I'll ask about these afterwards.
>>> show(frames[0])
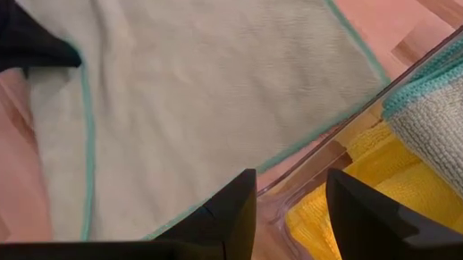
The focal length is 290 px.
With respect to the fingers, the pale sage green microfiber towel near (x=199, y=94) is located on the left.
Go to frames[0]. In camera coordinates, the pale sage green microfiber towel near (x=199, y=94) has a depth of 11 in.
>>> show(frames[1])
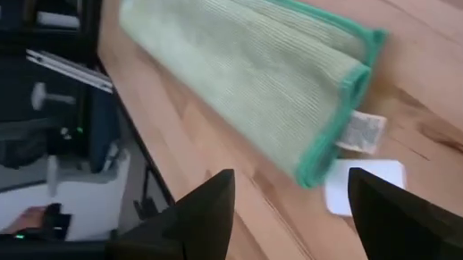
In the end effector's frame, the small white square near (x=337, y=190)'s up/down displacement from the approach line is 2 in down.
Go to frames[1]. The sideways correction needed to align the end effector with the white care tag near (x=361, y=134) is 2 in right.
